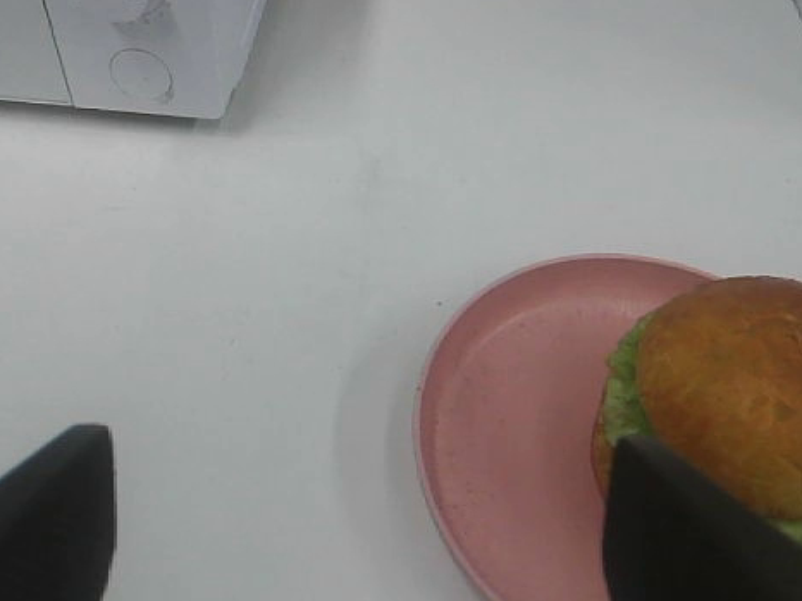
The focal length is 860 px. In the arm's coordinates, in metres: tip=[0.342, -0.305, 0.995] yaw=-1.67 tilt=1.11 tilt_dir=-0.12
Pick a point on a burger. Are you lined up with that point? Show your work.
Burger: pixel (777, 393)
Spot straight below the gripper: below the picture
Error right in the picture ~ 0.149 m
Error up in the picture ~ 0.109 m
Picture right, in the arm's axes = (cos(yaw), sin(yaw)) = (cos(-1.67), sin(-1.67)) = (-0.099, -0.995)
Picture up, in the arm's axes = (-sin(yaw), cos(yaw)) = (0.995, -0.099)
Move = error right * picture right + error up * picture up = 0.149 * (-0.099, -0.995) + 0.109 * (0.995, -0.099) = (0.094, -0.159) m
Goal = tip + move = (0.342, -0.305) + (0.094, -0.159) = (0.436, -0.464) m
Length of the move = sqrt(0.094**2 + (-0.159)**2) = 0.185 m
Lined up (within 0.02 m)? 0.185 >= 0.02, so no
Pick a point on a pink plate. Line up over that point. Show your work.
Pink plate: pixel (506, 417)
Spot straight below the gripper: below the picture
Error right in the picture ~ 0.076 m
Error up in the picture ~ 0.154 m
Picture right, in the arm's axes = (cos(yaw), sin(yaw)) = (cos(-1.67), sin(-1.67)) = (-0.099, -0.995)
Picture up, in the arm's axes = (-sin(yaw), cos(yaw)) = (0.995, -0.099)
Move = error right * picture right + error up * picture up = 0.076 * (-0.099, -0.995) + 0.154 * (0.995, -0.099) = (0.146, -0.091) m
Goal = tip + move = (0.342, -0.305) + (0.146, -0.091) = (0.488, -0.396) m
Length of the move = sqrt(0.146**2 + (-0.091)**2) = 0.172 m
Already lined up (within 0.02 m)? 0.172 >= 0.02, so no
